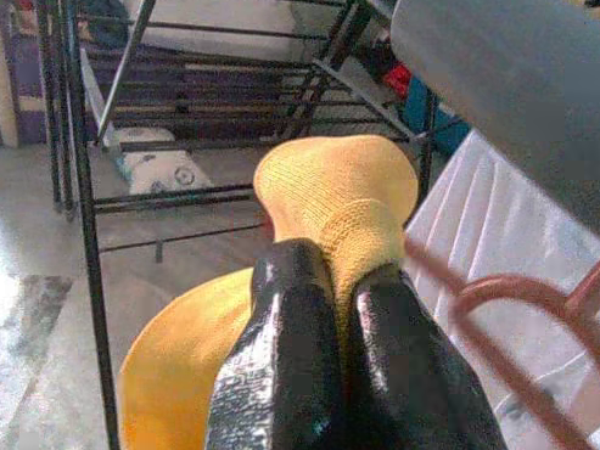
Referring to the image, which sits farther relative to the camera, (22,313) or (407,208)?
(22,313)

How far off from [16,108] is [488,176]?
1329 mm

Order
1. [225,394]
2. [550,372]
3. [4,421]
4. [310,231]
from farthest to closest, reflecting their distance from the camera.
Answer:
[4,421] > [550,372] > [310,231] > [225,394]

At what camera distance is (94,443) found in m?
0.781

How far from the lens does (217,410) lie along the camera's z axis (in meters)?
0.061

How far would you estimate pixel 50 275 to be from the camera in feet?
3.422

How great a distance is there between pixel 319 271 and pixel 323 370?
21 mm

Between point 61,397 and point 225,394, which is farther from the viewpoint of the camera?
point 61,397

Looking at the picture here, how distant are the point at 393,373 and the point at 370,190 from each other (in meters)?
0.046

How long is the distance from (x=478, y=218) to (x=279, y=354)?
35.1 centimetres

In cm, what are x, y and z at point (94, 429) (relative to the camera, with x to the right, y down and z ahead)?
(-33.9, 33.8, 79.9)

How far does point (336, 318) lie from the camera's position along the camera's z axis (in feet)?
0.247

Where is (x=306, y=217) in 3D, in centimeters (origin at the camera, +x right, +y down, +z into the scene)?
(0.1, -0.2, 9.9)

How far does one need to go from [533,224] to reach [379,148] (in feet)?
0.900

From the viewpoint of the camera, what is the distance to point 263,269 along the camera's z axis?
0.274ft

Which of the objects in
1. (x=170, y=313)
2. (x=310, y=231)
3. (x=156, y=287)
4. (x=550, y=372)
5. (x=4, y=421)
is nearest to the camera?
(x=310, y=231)

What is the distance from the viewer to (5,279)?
1010 mm

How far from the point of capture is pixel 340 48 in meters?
0.970

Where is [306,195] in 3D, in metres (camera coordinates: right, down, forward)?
(0.001, -0.006, 0.103)

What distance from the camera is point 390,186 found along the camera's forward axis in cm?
10.5

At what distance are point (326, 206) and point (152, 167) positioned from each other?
1.255 metres

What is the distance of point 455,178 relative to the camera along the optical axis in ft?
1.369

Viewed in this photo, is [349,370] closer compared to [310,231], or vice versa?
[349,370]
